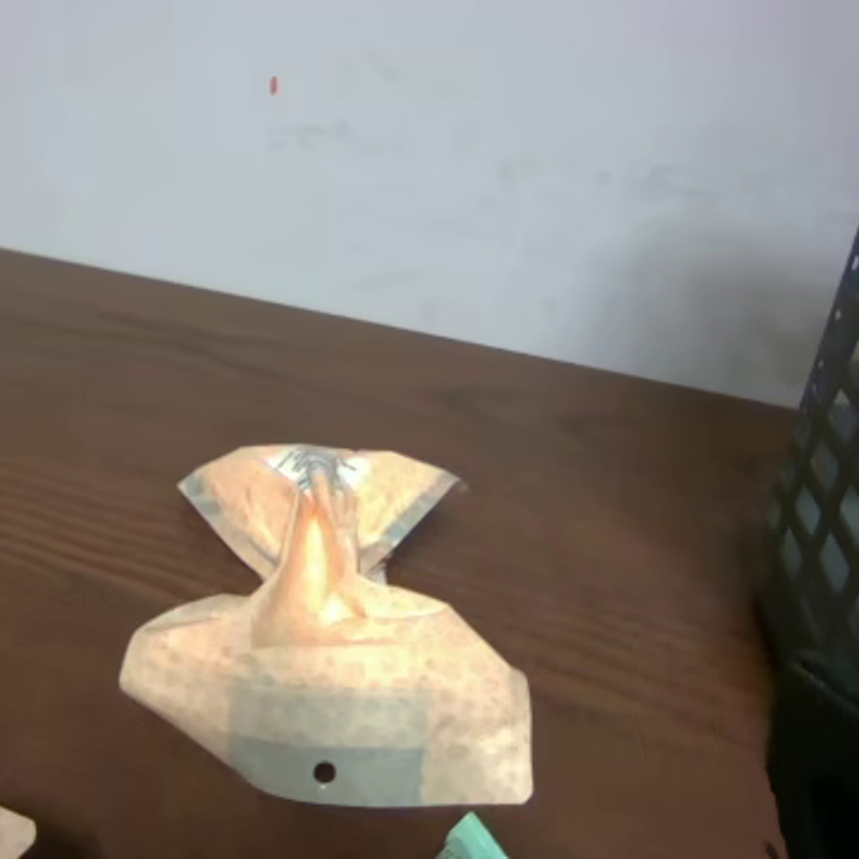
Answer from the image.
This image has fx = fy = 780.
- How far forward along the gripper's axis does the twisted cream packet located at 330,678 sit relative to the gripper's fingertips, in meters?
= 0.128
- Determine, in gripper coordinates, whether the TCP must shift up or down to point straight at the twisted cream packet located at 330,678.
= down
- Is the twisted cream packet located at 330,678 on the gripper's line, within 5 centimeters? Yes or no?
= No
